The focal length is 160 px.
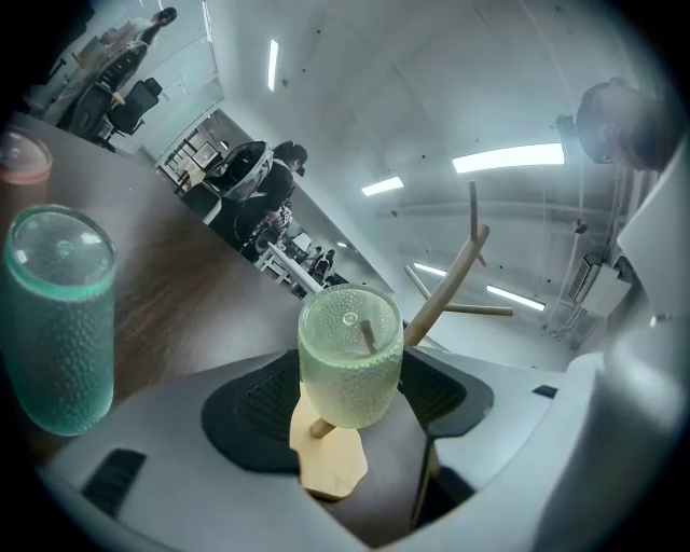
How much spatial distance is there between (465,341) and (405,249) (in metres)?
3.48

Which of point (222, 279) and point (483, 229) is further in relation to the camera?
point (222, 279)

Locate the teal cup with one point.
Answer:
[59, 318]

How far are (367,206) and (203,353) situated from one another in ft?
17.78

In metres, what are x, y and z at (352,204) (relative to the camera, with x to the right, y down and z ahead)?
(0.146, -2.108, 4.862)

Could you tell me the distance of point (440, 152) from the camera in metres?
2.21

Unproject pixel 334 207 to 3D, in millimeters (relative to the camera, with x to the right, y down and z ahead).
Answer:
(-375, -1925, 4675)

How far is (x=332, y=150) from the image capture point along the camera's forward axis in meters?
3.79

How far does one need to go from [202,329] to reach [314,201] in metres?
4.73

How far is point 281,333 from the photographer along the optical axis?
35.2 cm

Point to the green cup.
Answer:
(350, 357)

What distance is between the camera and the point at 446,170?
241.1 centimetres

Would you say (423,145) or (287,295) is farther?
(423,145)

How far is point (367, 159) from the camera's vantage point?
3.51 metres

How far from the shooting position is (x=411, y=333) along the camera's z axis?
158mm

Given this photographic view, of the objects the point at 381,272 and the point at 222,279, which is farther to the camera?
the point at 381,272

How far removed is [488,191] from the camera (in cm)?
206.4

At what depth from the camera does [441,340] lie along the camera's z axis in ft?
13.99

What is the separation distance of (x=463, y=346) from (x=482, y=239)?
17.012 feet
